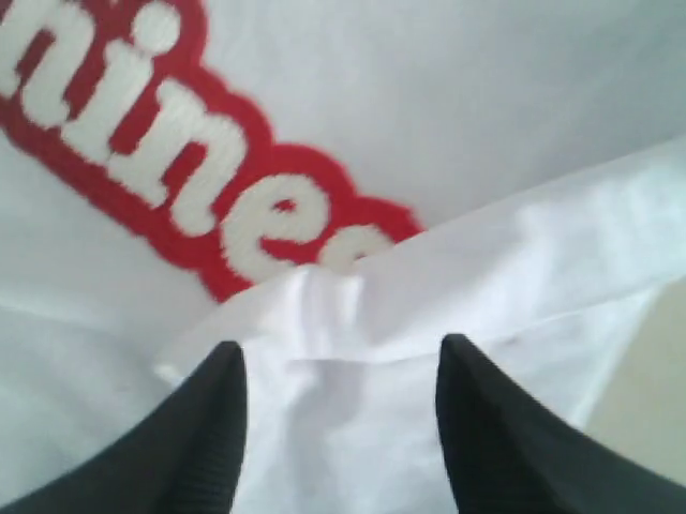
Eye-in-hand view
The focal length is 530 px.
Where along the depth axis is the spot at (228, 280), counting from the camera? approximately 20.7 cm
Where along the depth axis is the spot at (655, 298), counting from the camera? approximately 20.1 cm
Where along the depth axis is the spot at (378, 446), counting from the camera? approximately 20.8 cm
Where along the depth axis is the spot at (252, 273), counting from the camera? approximately 20.6 cm
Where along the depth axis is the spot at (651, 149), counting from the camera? approximately 19.8 cm
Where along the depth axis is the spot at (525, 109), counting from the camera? approximately 20.0 cm
